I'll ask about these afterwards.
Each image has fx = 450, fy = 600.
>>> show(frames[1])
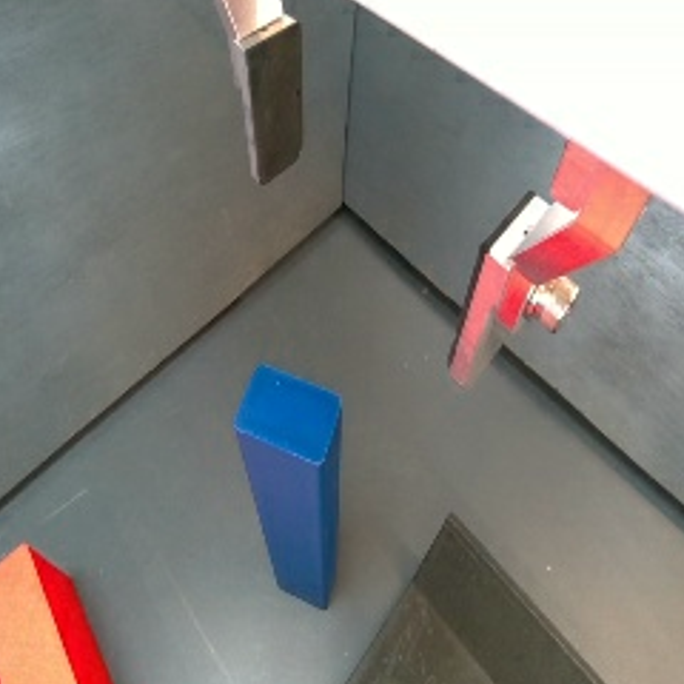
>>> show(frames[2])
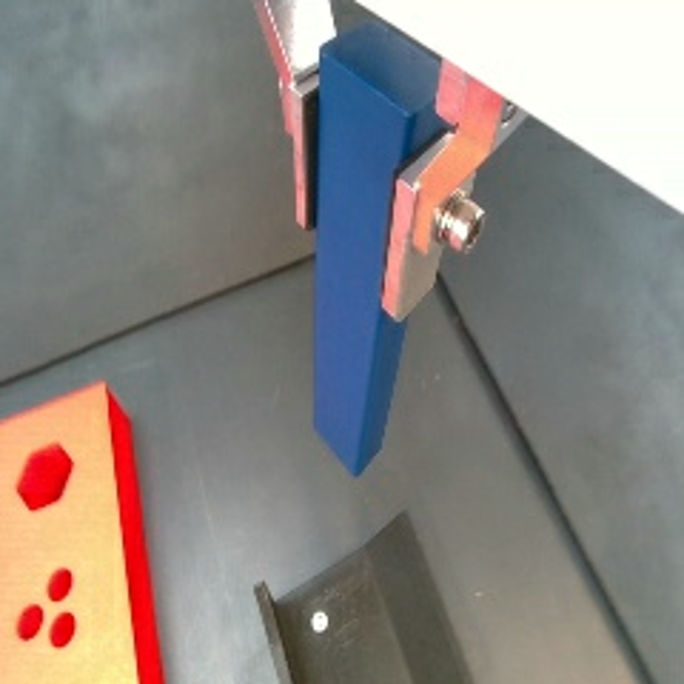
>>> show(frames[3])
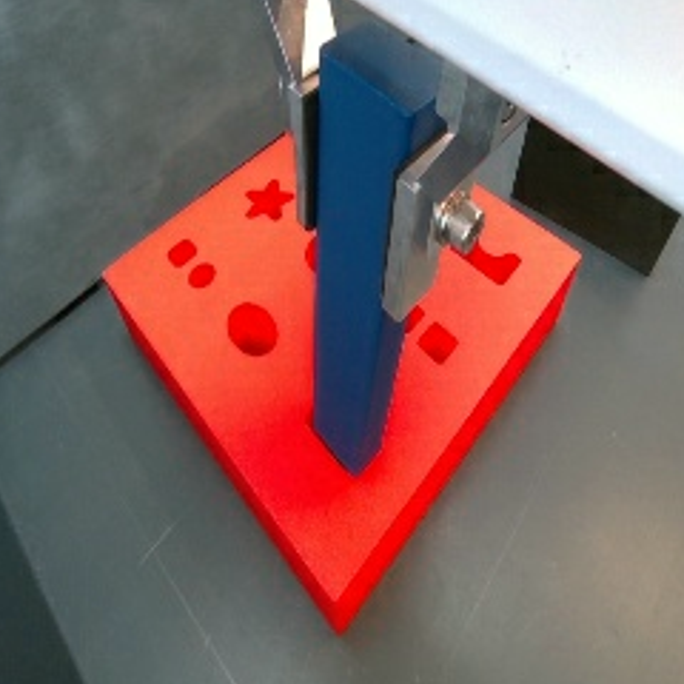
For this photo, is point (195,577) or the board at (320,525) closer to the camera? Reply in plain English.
the board at (320,525)
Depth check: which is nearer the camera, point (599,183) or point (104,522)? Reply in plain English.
Point (104,522) is nearer the lens.
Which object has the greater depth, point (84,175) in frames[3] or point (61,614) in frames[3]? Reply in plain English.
Point (84,175) in frames[3] sits farther back.
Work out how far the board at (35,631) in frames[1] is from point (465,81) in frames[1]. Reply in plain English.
I'd say 378 mm.
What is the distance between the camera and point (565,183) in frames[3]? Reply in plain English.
363 mm from the camera.
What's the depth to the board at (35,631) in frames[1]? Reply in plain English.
208 mm, roughly.
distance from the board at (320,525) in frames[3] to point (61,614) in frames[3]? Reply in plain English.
I get 157 mm.
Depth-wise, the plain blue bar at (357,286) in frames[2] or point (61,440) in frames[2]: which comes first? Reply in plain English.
Looks like the plain blue bar at (357,286) in frames[2].
